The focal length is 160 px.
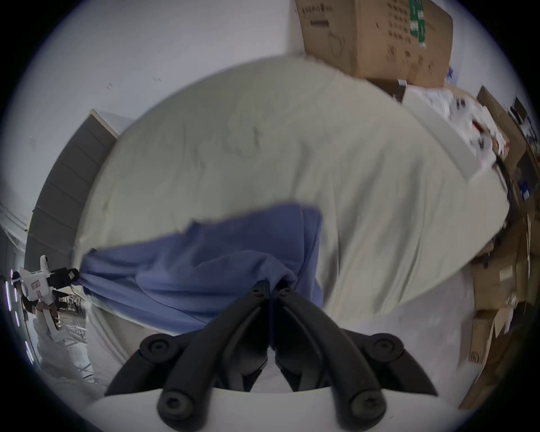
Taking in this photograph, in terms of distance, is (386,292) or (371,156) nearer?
(386,292)

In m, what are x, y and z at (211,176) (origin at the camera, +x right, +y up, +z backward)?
(-0.102, 0.070, -0.265)

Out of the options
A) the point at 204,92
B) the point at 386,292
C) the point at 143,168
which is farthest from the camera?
the point at 204,92

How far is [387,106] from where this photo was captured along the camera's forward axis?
0.863ft

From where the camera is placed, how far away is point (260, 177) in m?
0.240

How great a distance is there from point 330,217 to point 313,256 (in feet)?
0.179

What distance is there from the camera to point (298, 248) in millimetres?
181

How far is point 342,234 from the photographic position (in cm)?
17.9

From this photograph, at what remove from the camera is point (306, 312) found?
0.067 metres

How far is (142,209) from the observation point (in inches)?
11.11

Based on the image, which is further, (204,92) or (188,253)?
(204,92)

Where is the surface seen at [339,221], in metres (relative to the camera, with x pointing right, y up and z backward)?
(0.086, -0.007, -0.187)

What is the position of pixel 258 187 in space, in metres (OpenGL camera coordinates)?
(-0.016, 0.043, -0.234)

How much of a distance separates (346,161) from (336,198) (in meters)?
0.071

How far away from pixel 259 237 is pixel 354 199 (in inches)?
5.33

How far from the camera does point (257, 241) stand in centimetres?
19.6

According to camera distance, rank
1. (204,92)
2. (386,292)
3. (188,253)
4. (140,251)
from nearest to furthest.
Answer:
(386,292)
(188,253)
(140,251)
(204,92)

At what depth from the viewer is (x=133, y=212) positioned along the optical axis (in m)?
0.290

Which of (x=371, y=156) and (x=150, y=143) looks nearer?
(x=371, y=156)

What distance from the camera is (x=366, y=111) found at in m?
0.263

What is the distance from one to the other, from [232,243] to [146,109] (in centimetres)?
126.4

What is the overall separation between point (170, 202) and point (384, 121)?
0.468m

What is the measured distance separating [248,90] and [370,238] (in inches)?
20.42
